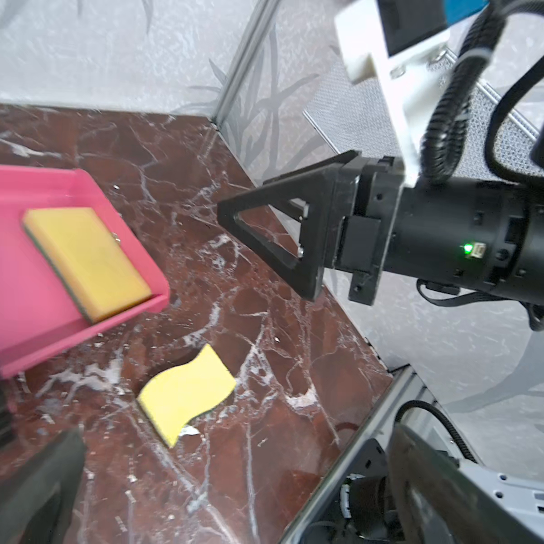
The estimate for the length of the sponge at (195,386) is 11.1 centimetres.
